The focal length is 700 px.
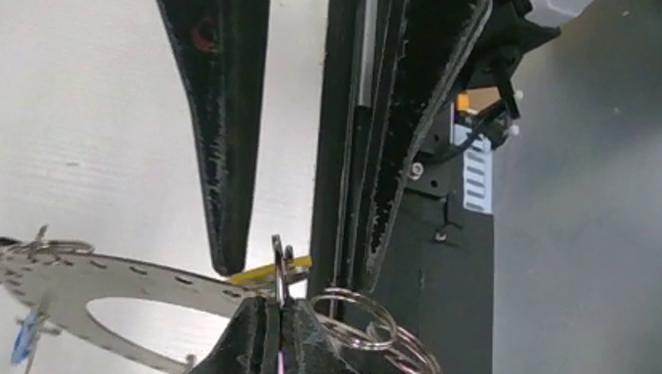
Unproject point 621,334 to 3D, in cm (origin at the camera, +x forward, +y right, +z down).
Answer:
(60.6, 24.9, 12.8)

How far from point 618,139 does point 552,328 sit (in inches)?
8.39

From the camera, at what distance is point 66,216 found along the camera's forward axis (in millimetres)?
423

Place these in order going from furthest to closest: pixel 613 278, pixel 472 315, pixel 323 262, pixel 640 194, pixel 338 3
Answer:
1. pixel 640 194
2. pixel 613 278
3. pixel 338 3
4. pixel 472 315
5. pixel 323 262

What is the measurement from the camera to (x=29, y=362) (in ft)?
1.259

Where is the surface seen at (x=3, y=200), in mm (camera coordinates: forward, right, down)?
(409, -199, 8)

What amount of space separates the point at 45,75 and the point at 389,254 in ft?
0.891

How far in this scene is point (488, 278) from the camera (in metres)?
0.557

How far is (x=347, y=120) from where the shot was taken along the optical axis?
0.546 m

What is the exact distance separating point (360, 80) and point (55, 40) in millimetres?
232

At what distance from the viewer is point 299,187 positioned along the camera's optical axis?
506 millimetres

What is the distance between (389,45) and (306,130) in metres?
0.400

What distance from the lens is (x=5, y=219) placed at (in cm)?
40.6

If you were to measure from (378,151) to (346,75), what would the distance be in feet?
1.414

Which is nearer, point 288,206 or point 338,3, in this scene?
point 288,206

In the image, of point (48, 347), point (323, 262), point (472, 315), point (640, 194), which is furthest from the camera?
point (640, 194)

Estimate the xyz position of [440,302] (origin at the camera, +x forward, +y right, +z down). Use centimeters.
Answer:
(52.9, 8.2, 8.8)

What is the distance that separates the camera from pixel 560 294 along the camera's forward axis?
58.9 cm

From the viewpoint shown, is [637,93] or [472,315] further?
[637,93]

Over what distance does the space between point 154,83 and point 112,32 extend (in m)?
0.045

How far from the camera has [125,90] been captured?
18.40 inches

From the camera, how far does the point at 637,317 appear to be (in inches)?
24.43

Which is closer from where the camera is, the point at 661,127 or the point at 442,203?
the point at 442,203
